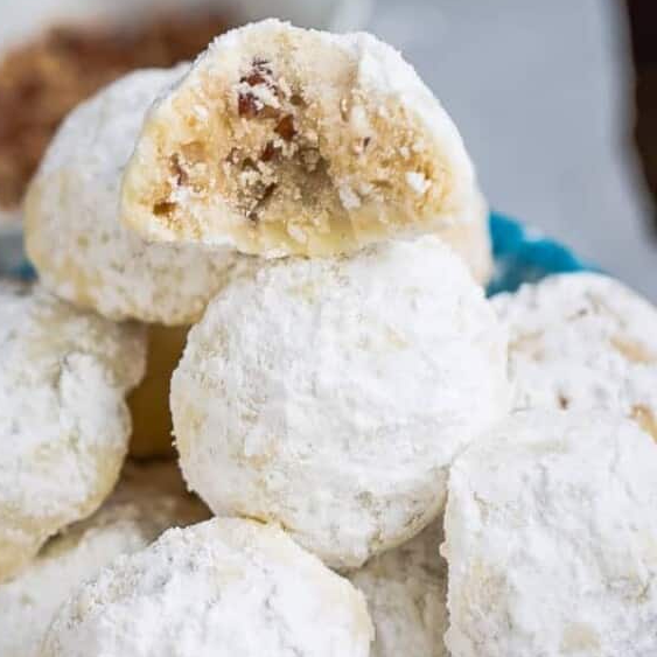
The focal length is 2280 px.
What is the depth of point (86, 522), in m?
0.274
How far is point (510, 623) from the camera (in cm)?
24.0
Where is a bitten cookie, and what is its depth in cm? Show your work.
Location: (294, 148)
Endpoints: (133, 155), (459, 141)
Size in pixels = √((459 − 133)² + (155 − 141)²) = 326 px
True size ≈ 3.5 cm
Distance from the camera = focal length × true size ÷ size in pixels = 2280 × 3.5 ÷ 326 = 24.5 cm
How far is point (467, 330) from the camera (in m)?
0.253
